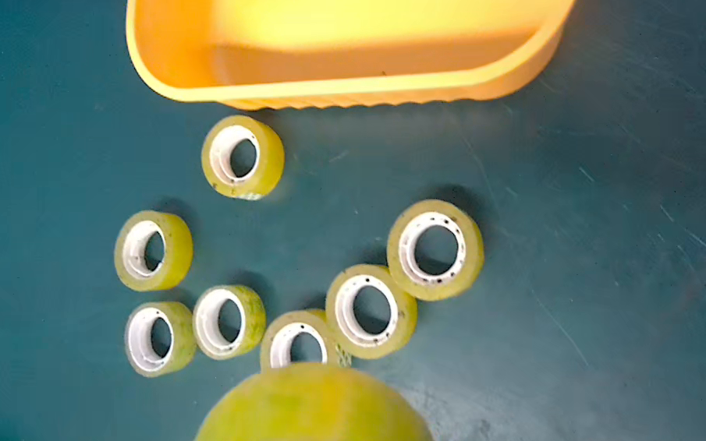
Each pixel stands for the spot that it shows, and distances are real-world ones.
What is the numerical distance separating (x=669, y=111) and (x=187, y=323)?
0.971 feet

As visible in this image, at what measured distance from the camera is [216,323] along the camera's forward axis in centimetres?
33.0

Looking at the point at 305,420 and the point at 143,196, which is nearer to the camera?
the point at 305,420

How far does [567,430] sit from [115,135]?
0.345 metres

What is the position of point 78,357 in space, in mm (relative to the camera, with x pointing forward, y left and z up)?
(380, 191, -89)

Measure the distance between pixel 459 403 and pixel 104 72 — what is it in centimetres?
33.5

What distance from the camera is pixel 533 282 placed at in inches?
10.42

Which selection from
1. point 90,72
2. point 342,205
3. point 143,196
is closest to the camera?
point 342,205

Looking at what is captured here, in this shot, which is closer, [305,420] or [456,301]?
[305,420]

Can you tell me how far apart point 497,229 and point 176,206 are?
213 mm

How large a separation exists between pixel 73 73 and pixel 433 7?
285 mm

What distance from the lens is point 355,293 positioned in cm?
29.6

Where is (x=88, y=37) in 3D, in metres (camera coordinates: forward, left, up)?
(0.414, 0.201, 0.131)

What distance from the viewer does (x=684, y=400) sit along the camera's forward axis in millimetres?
233

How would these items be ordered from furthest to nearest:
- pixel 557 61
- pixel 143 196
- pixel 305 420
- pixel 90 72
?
pixel 90 72, pixel 143 196, pixel 557 61, pixel 305 420

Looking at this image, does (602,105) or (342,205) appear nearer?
(602,105)

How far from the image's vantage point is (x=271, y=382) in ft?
0.292

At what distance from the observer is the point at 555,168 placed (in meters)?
0.266

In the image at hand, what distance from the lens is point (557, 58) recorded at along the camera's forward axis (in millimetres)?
271

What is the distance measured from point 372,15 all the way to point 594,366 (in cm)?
22.0

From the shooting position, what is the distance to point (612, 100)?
0.258m

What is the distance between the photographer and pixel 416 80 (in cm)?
23.5

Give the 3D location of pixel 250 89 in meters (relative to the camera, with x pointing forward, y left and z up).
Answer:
(0.273, 0.052, 0.063)
